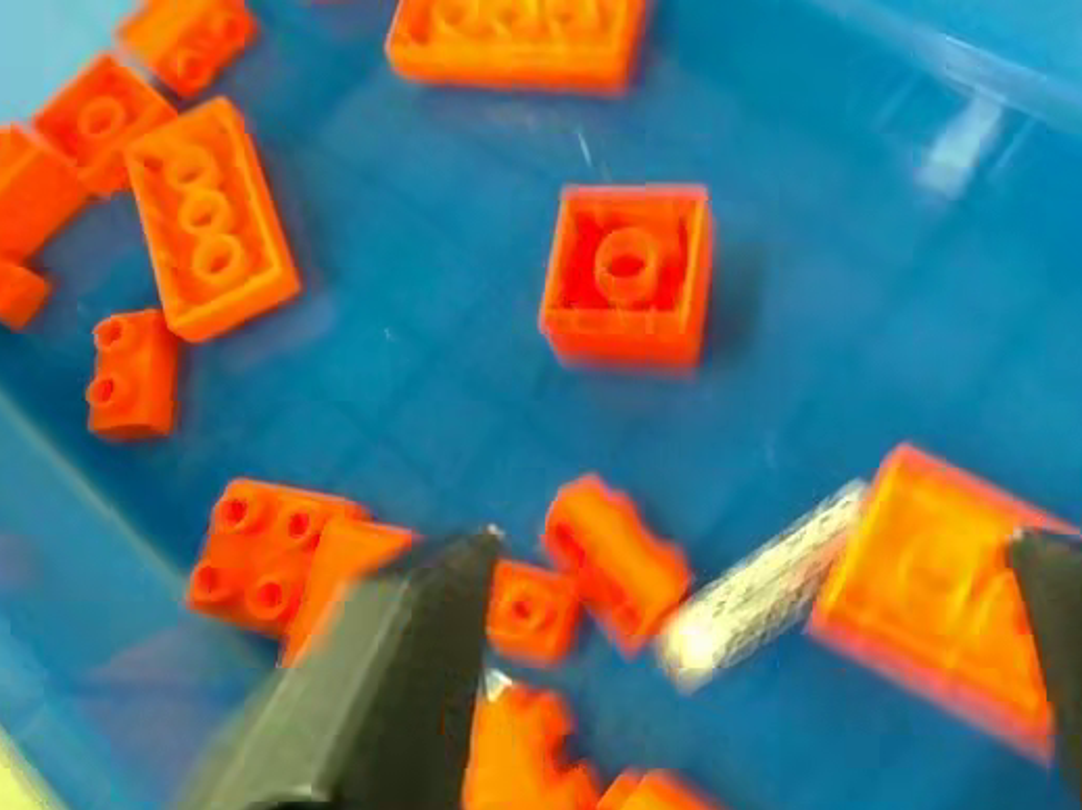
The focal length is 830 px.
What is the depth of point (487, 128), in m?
0.198
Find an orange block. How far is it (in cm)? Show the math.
Location: (224, 270)
Edge pixels: (149, 240), (270, 200)
Size in the image = √((270 − 149)² + (240 − 200)²) = 127 px
Real size ≈ 3.0 cm
Distance = focal length × real size ÷ size in the image = 830 × 3.0 ÷ 127 = 19.6 cm
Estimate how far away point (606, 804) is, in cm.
14.4
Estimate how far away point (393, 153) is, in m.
0.202
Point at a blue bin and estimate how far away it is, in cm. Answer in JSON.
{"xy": [1014, 220], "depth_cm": 16.8}
